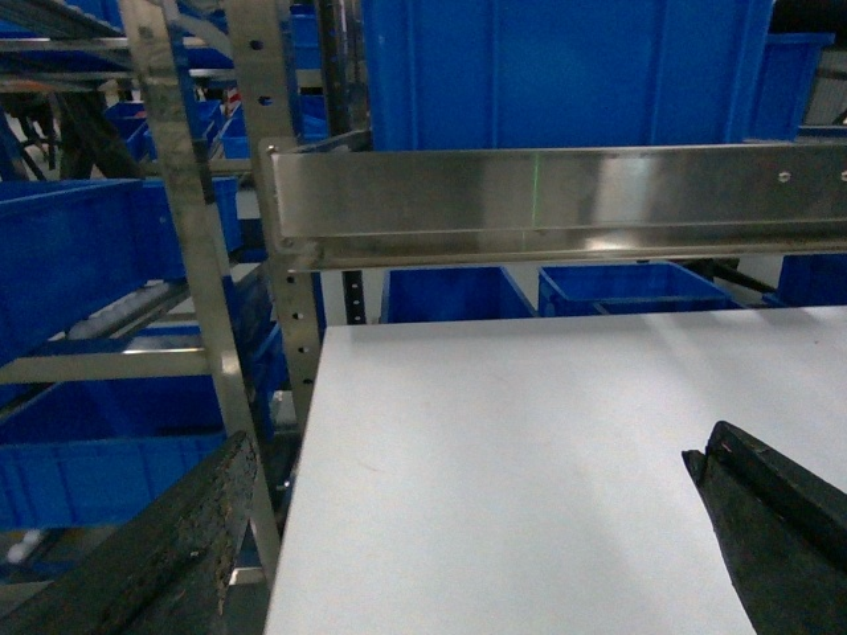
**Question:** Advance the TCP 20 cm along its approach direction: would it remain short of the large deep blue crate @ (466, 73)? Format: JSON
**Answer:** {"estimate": true}

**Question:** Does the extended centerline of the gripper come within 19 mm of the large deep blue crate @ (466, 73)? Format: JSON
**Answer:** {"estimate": false}

